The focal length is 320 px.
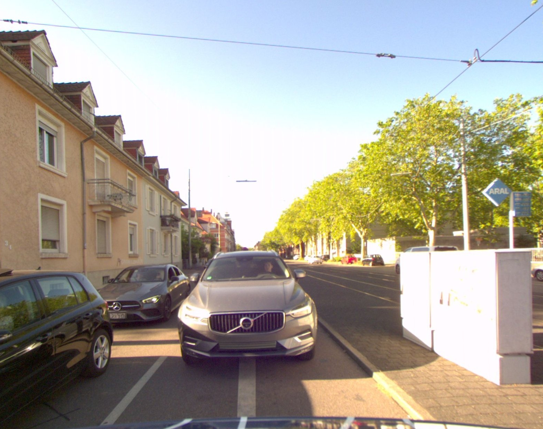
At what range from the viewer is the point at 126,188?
18.8 metres

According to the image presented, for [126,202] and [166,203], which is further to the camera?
[166,203]

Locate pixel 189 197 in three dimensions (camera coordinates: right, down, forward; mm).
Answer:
(-10230, -2025, 38618)

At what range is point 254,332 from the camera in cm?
366

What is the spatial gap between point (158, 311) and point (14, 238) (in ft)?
20.0

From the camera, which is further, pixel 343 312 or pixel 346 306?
pixel 346 306

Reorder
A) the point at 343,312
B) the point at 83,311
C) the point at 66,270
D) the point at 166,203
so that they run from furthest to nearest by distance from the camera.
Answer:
the point at 166,203 > the point at 66,270 > the point at 343,312 > the point at 83,311

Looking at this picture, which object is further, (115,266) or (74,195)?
(115,266)

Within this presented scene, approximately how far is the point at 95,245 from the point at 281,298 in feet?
43.5

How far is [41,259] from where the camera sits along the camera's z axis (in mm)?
10230

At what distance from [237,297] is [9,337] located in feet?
8.68

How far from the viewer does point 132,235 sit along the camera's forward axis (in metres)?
20.0

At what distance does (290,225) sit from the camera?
76.9 metres

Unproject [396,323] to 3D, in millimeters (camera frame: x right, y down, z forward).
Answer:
(2695, 2384, 6889)

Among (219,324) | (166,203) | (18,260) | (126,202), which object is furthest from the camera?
(166,203)

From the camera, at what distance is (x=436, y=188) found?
101 feet

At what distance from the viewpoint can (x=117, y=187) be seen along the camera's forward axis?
14752 mm

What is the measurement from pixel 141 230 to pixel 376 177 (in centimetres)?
2052

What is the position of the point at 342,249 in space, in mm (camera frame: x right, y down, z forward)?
(15689, 7975, 72013)

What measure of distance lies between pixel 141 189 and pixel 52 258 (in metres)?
11.4

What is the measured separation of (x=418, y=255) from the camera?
20469 mm

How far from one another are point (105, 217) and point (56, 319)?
13.5 metres

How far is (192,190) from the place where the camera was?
124 feet
